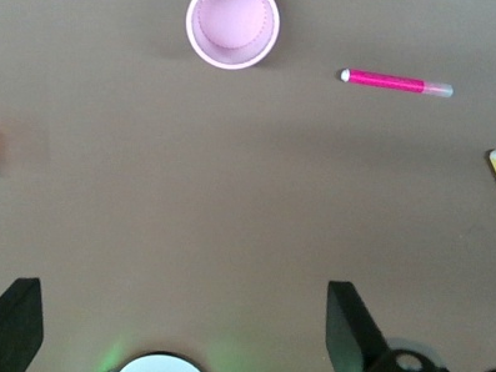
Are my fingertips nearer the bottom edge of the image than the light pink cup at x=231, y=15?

Yes.

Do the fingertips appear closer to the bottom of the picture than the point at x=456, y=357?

No.

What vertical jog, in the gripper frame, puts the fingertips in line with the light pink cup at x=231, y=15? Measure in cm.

15.7cm up.

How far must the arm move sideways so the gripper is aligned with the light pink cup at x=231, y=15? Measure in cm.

3.0cm right.

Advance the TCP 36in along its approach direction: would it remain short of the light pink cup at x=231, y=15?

No.

